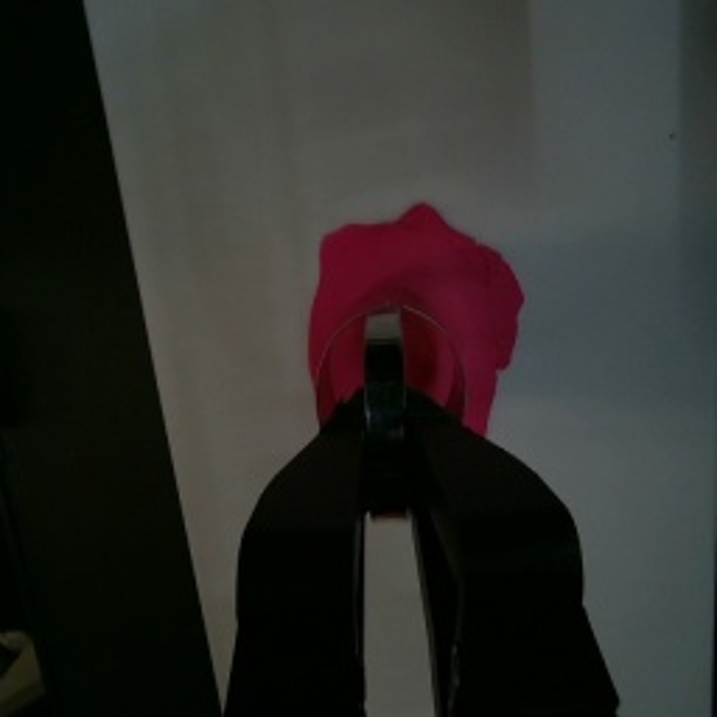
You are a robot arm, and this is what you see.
> Work out how far the spot at pixel (183, 550) is from the camera's viewpoint. Give it in mm. Answer in JSON.
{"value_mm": 255}
> Along the viewing direction, how far away is the spot at pixel (155, 88) in mm? Answer in JSON.
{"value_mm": 215}
> farther from camera: the spot at pixel (491, 186) than the spot at pixel (200, 653)? Answer in JSON.
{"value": false}
> What depth does the camera see the spot at pixel (609, 60) at in mm? Answer in JSON.
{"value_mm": 204}
> What's the z-distance of the spot at pixel (163, 245) from the camera in mm? Answer in JSON.
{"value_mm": 227}
> Report the point-to-point distance between the spot at pixel (163, 245) and the spot at pixel (46, 432). Give it in mm. Answer in JSON.
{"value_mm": 109}
